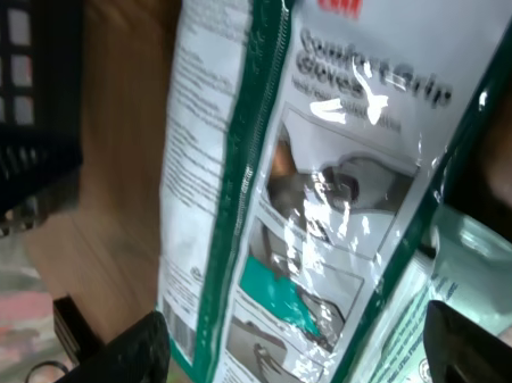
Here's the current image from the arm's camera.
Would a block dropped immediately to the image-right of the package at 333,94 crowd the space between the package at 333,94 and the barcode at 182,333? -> No.
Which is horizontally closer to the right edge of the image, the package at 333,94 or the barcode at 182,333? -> The package.
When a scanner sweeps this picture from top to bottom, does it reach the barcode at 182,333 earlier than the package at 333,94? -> No.
